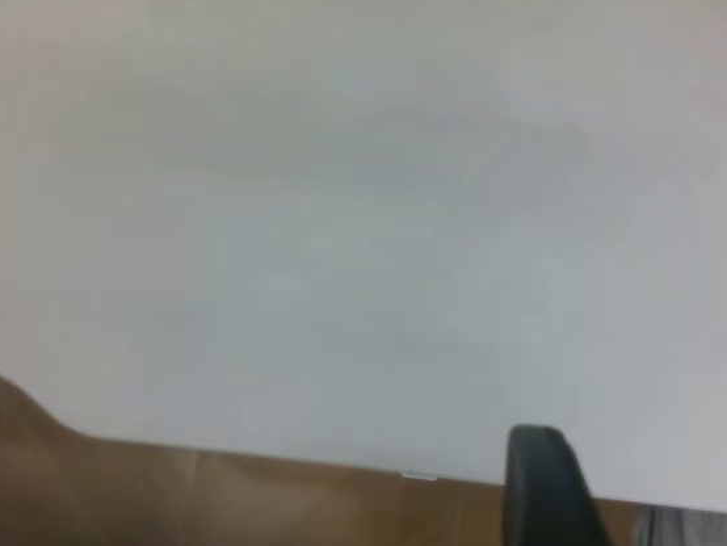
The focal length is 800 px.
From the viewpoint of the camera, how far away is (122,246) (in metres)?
0.402

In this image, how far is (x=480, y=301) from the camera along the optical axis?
41.1 cm

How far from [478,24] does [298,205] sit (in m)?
0.146

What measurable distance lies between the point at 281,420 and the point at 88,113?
0.189 meters

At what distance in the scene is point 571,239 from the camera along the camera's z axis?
16.65 inches

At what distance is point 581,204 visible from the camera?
428mm

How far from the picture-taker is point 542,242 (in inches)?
16.59

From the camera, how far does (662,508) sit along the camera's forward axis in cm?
41.6

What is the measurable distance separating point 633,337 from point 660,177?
0.296ft

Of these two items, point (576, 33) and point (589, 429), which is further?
point (576, 33)

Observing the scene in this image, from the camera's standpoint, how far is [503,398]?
1.309ft

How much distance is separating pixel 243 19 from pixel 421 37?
0.322 ft

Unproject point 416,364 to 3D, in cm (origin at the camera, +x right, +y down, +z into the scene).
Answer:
(2.7, 4.6, 40.0)

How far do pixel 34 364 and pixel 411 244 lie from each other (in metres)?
0.195

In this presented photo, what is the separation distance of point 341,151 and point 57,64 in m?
0.157

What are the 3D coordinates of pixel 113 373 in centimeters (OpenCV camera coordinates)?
(-12.1, 4.9, 38.6)

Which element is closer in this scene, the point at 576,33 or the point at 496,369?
the point at 496,369

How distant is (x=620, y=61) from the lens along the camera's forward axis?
45.1 centimetres

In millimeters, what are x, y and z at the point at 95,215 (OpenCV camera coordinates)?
(-136, -29, 405)

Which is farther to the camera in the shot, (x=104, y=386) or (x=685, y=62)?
(x=685, y=62)

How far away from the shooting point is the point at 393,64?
0.440 metres
